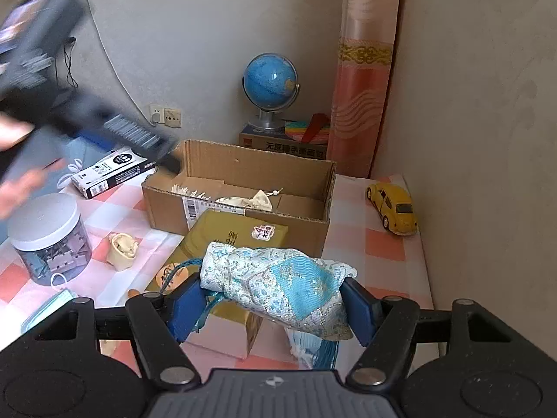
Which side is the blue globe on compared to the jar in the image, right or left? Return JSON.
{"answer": "right"}
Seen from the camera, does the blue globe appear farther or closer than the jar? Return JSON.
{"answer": "farther"}
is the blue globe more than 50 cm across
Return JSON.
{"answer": false}
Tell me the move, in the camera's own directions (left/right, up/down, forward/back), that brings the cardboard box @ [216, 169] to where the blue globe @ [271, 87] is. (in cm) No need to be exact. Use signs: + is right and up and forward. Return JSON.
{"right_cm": 8, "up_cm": 36, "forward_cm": 60}
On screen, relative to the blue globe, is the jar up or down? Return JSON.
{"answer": "down"}
